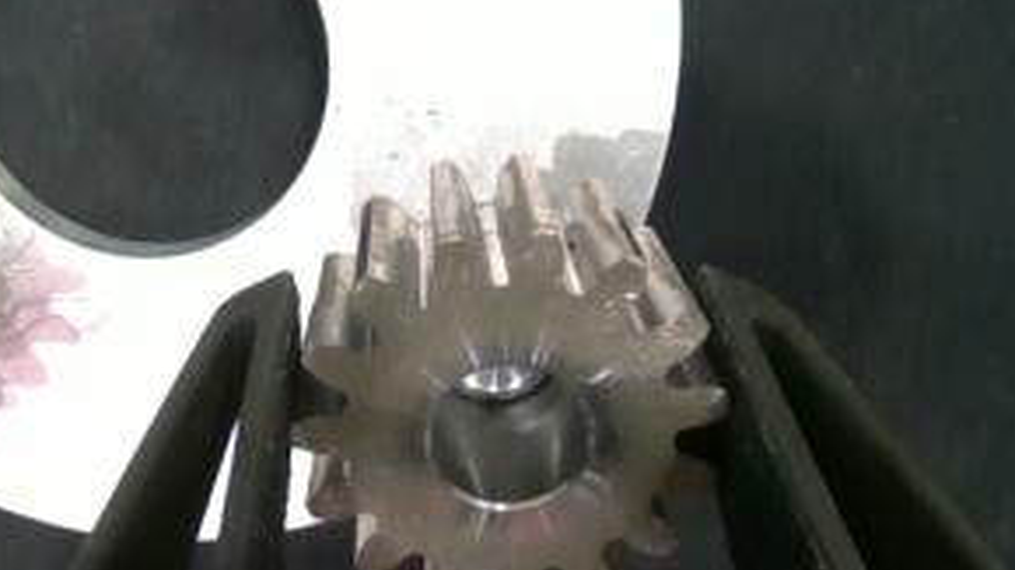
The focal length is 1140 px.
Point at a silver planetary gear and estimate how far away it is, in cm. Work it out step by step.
Pixel: (505, 323)
Endpoints: (312, 375), (721, 397)
Span in pixels = √((721 − 312)² + (397 − 375)²) = 410 px
True span ≈ 3.8 cm
Depth = focal length × true span / span in pixels = 1140 × 3.8 / 410 = 10.6 cm
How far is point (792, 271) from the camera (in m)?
0.15
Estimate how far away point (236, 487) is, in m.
0.09
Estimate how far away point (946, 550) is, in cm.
8.4
